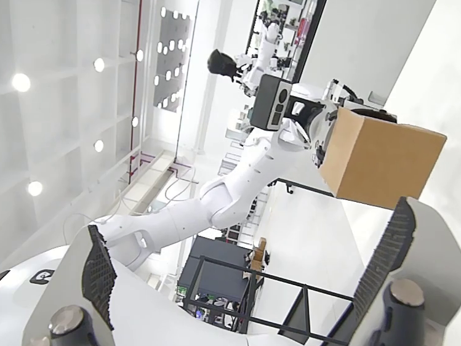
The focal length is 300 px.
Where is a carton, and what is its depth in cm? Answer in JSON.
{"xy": [383, 164], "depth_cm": 27.0}
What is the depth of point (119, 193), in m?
6.286
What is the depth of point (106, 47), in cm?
497.3
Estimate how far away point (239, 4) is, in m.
5.624
